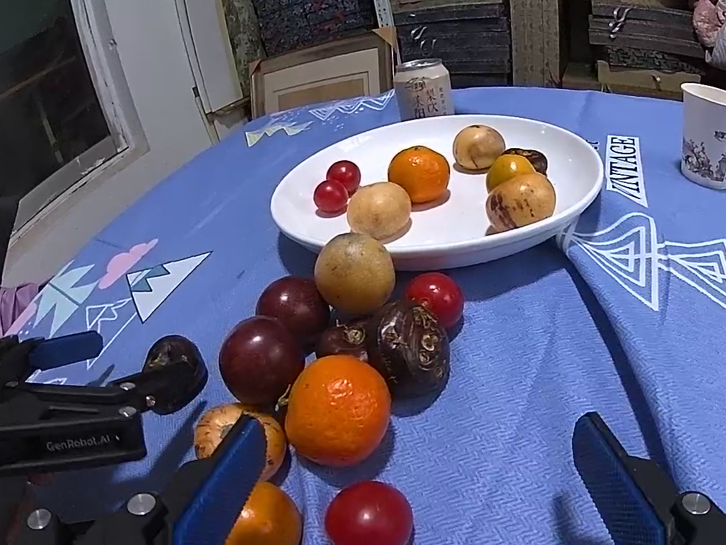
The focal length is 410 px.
- In 'the orange located at x=338, y=403 is ___ the camera than the patterned paper cup located at x=714, y=115', which phrase, closer to or farther from, would make the sentence wrong?
- Farther from.
- Which of the red tomato located at x=368, y=523 or the patterned paper cup located at x=714, y=115 could be slid right, as the camera sees it, without getting any closer to the other?
- The patterned paper cup.
- If the image is revealed gradually from the bottom up, which of the red tomato located at x=368, y=523 or the orange located at x=338, y=403 appears first?
- The red tomato.
- Would the patterned paper cup located at x=714, y=115 need a longer hook than the red tomato located at x=368, y=523 to pull it in to the camera?
- Yes.
- If the orange located at x=338, y=403 were turned to face toward the patterned paper cup located at x=714, y=115, which way would it face in the image, left or right?
- Right.
